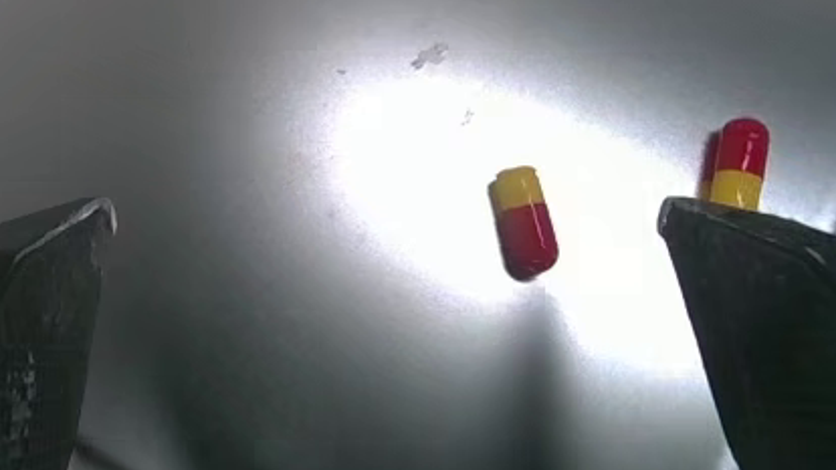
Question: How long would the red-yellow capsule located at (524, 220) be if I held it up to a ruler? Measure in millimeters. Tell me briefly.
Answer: 18 millimeters.

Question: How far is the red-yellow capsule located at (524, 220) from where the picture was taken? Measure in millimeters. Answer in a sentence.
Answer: The red-yellow capsule located at (524, 220) sits about 132 millimeters away.

